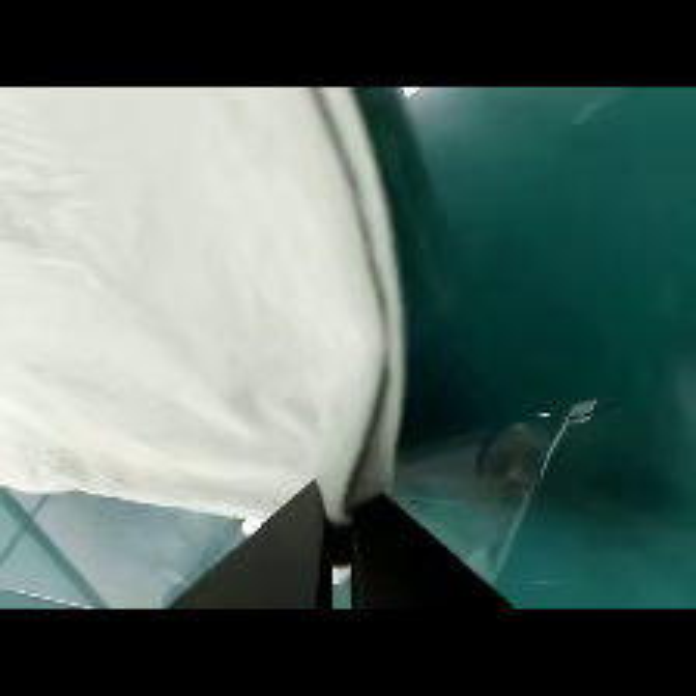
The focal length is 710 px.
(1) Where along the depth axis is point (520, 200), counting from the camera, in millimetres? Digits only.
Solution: 138
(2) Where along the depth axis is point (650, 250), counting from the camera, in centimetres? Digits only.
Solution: 13.4
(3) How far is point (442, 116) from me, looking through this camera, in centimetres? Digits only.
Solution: 13.3
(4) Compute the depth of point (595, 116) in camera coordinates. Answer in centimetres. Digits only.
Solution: 12.3
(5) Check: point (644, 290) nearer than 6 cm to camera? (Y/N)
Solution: N
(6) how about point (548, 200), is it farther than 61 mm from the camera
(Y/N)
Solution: Y
